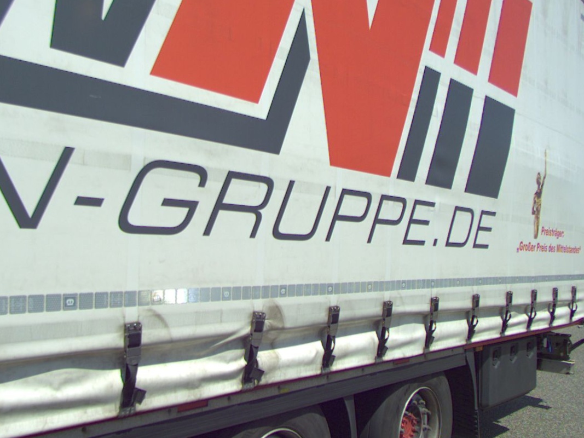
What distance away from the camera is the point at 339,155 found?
2592mm

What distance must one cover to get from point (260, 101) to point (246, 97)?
3.0 inches

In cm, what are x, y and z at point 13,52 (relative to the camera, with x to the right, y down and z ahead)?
(-74, -43, 139)

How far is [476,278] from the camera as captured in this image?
3671 mm

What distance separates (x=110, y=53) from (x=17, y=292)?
70 centimetres

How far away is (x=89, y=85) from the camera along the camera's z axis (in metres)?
1.47

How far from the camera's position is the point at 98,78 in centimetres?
148

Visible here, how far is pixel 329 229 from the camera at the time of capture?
2.38 metres

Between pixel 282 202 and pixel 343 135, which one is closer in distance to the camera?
pixel 282 202

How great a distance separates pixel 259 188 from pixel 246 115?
0.25m

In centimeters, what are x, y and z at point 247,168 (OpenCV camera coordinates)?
(-15, -16, 184)

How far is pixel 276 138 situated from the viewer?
78.9 inches

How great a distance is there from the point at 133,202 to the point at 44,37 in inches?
20.3

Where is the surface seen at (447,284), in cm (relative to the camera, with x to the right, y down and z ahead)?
(90, 38, 336)

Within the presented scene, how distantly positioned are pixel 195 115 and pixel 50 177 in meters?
0.52

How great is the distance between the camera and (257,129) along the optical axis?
6.48 feet

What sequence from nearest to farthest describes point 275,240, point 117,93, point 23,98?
point 23,98
point 117,93
point 275,240

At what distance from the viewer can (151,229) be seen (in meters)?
1.82

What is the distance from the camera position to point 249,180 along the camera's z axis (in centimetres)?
191

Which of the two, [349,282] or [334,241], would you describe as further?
[349,282]

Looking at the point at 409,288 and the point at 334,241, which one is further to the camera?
the point at 409,288

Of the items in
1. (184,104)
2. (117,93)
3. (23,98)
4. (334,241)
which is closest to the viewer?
(23,98)

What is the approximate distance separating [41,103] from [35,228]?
34 centimetres
